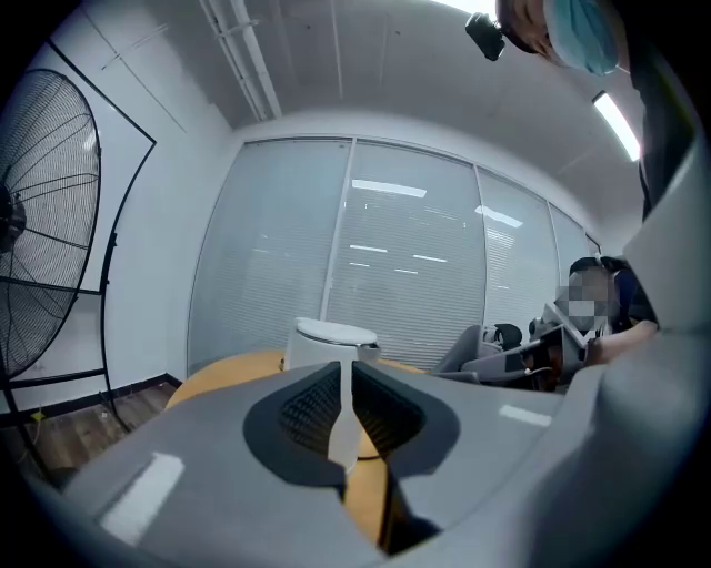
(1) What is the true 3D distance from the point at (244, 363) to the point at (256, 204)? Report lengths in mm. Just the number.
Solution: 1153
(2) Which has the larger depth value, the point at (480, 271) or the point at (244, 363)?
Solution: point at (480, 271)
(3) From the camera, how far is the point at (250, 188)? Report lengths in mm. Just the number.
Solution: 1169
